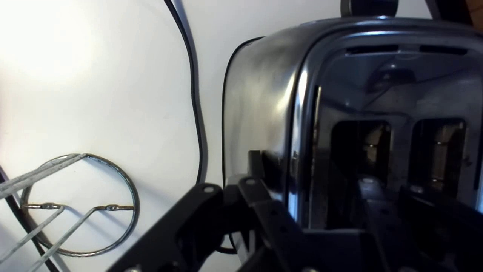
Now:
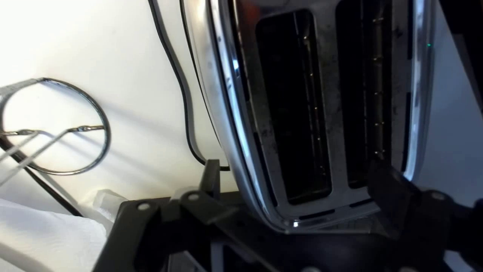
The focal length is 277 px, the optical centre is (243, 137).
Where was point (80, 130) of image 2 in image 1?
[107, 209]
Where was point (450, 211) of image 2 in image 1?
on the gripper
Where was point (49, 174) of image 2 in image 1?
[60, 254]
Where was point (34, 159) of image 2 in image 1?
[51, 237]
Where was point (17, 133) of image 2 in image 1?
[40, 206]
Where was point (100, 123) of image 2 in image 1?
[131, 203]
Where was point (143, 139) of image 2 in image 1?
hidden
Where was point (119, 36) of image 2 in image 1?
[170, 121]
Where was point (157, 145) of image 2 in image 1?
hidden
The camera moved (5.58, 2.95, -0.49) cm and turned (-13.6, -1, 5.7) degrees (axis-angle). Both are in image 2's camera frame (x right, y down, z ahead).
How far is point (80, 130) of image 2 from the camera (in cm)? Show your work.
Match in image 1: (107, 209)
Lens distortion: small
With the camera's turn undone = (107, 209) rotated by (13.6, 1, -5.7) degrees = (122, 154)
Disparity in x = 122 - 80 = 42 px
Pixels from centre = 122 - 243 = -121 px
Depth = (focal length * move right - pixels from centre * move ahead) / disparity = (277 * 5.58 - (-121) * (-0.49)) / 42 = (1545.66 - 59.29) / 42 = 1486.37 / 42 = 35.4 cm
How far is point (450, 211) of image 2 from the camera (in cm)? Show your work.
Match in image 1: it moves with the camera, so can't triangulate
Estimated depth: about 10.5 cm
